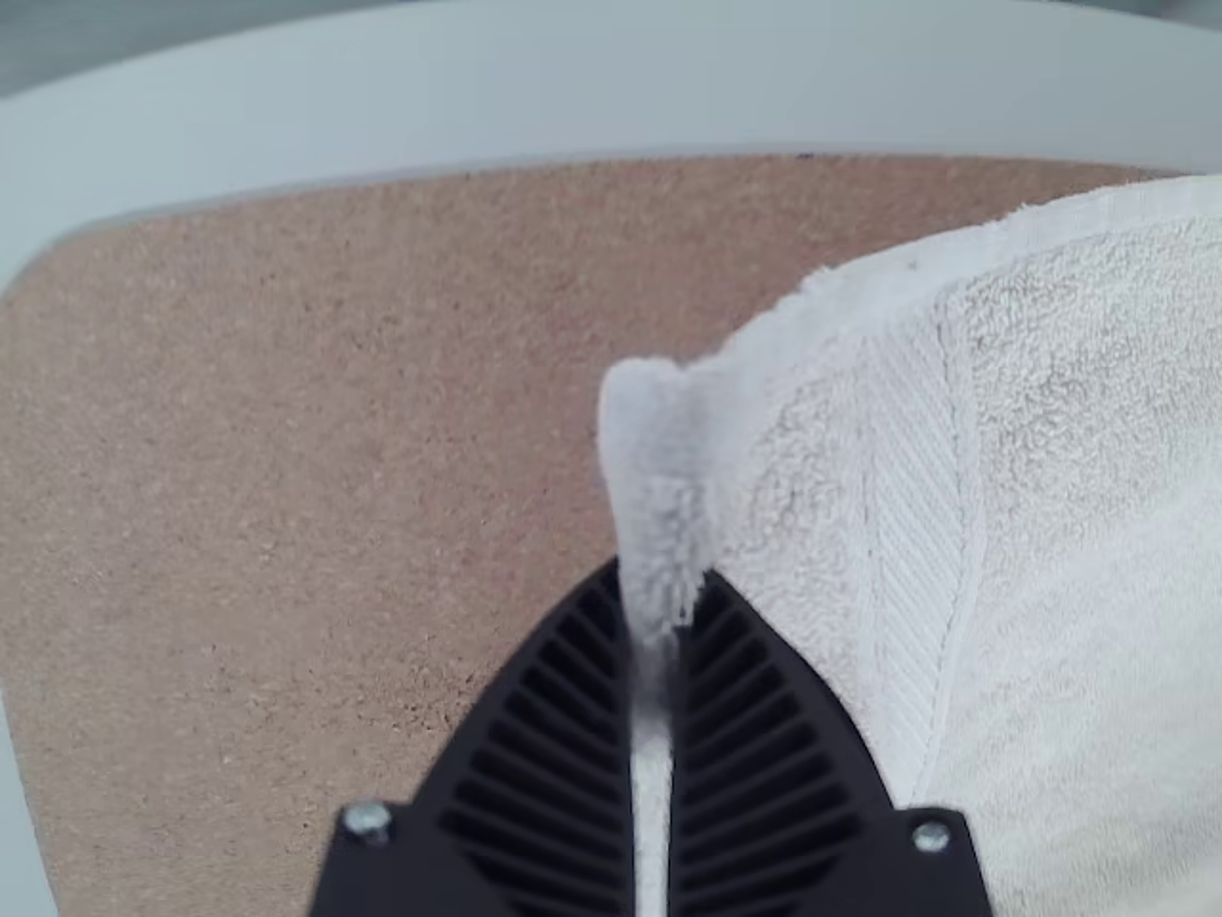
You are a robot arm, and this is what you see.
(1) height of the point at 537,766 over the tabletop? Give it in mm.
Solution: 150
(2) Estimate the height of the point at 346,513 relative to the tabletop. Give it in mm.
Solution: 0
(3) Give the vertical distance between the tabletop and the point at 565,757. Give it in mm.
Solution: 150
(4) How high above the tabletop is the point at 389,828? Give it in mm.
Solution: 163
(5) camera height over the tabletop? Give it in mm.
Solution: 236
